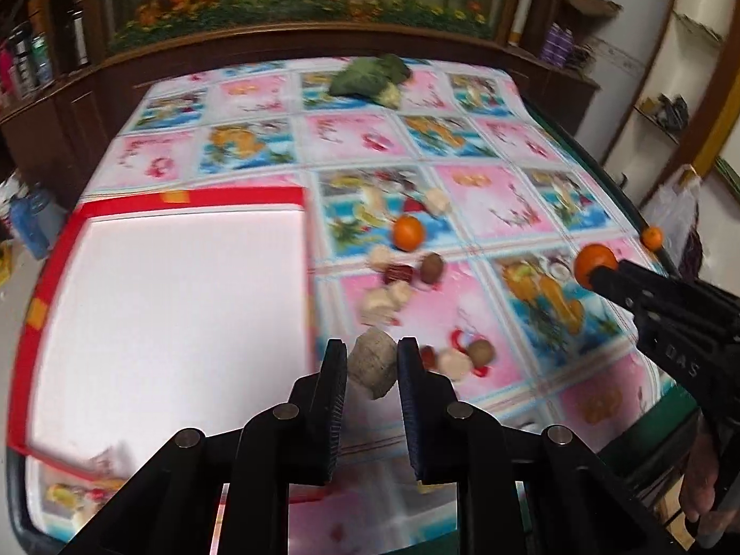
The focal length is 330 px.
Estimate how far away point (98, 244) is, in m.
0.243
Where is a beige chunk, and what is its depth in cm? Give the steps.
Location: (371, 363)
Opposite edges: (357, 381), (395, 341)
Apparent size = sqrt((395 - 357)^2 + (381 - 341)^2) = 55 px
Real size: about 2.3 cm
Distance from the camera = focal length * real size / apparent size = 330 * 2.3 / 55 = 13.8 cm
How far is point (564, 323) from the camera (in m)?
0.251
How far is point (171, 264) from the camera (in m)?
0.241
